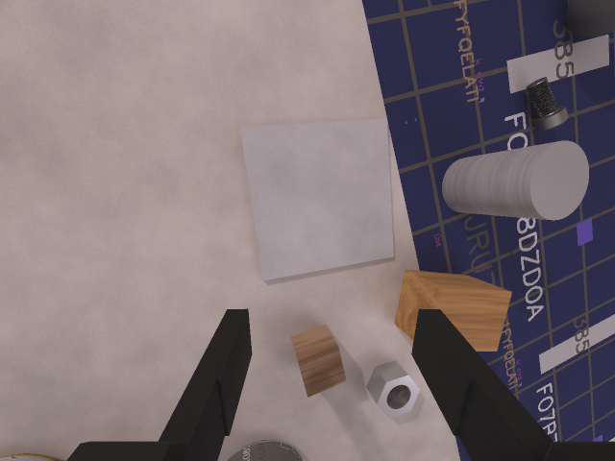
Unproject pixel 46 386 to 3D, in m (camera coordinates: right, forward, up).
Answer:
(-0.154, 0.142, -0.092)

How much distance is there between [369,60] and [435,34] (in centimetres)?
5.3

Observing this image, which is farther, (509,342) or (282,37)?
(509,342)

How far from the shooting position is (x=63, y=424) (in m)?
0.147

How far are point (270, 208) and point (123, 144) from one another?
88 mm

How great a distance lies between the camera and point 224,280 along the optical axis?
15.6 centimetres

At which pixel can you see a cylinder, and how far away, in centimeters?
[520,181], 12.9 centimeters

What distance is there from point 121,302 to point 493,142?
0.929 feet

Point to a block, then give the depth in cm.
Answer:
(318, 359), 15.0 cm

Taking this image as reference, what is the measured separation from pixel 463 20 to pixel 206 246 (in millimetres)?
233

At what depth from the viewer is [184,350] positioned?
0.157 m

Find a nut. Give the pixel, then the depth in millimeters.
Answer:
(399, 395), 192 millimeters

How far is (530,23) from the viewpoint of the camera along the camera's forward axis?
0.180 m

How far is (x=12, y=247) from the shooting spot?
128 millimetres

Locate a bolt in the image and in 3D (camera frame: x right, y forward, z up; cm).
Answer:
(545,106), at (17.7, 17.9, 9.2)

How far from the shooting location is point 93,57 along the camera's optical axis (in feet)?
0.409

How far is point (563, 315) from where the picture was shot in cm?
23.4

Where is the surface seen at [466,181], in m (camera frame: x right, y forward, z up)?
(0.107, 0.162, 0.033)

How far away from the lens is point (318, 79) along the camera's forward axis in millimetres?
152

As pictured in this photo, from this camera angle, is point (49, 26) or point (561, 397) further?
point (561, 397)

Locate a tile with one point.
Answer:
(319,194)

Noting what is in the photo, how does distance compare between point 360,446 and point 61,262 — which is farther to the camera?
point 360,446
